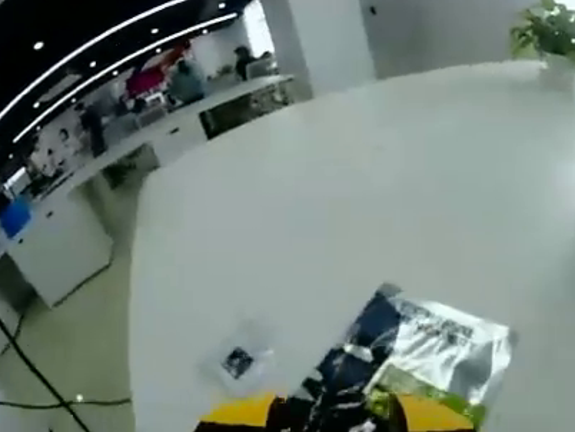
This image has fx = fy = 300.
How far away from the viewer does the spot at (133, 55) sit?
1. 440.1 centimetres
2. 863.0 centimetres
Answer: 1
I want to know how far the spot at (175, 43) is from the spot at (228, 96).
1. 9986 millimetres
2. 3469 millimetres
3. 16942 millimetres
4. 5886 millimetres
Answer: 2
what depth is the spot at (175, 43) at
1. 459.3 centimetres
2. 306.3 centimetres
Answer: 1
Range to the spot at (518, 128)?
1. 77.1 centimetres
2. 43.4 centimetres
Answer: 2
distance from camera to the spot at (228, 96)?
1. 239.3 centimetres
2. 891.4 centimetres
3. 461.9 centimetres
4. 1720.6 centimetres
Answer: 1
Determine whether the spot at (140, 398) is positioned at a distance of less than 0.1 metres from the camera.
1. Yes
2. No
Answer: 2
